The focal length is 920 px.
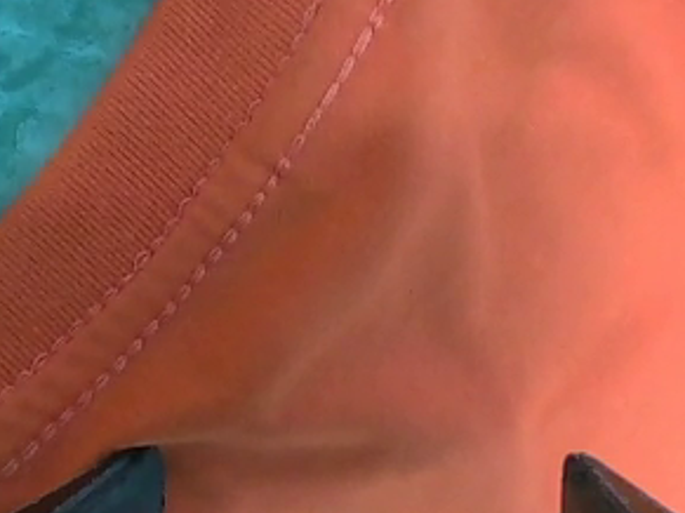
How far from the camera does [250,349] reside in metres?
0.138

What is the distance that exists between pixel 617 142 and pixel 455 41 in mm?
45

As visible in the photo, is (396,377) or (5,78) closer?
(5,78)

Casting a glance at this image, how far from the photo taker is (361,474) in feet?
0.541

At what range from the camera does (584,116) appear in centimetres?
16.9

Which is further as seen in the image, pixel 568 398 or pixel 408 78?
pixel 568 398

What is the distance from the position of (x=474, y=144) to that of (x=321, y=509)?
0.069 m

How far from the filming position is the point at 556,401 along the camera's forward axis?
0.601 feet

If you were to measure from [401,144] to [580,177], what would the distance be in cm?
4.5

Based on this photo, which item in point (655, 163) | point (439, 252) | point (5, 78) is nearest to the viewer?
point (5, 78)

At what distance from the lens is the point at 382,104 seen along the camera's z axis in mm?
141

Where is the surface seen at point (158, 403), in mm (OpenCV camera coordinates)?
(-26, 21, 133)

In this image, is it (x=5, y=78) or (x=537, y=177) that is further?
(x=537, y=177)

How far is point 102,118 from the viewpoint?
13.3 cm

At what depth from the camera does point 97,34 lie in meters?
0.130

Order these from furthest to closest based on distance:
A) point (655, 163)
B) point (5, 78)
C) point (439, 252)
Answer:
point (655, 163) > point (439, 252) > point (5, 78)

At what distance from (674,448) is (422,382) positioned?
0.268 feet

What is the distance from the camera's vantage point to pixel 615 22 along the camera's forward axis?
0.549ft

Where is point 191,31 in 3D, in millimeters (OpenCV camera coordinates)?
(-21, -31, 136)

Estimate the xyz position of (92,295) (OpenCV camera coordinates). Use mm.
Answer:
(-34, 6, 128)

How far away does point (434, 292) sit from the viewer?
15.4 cm

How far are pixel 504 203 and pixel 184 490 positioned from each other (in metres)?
0.073
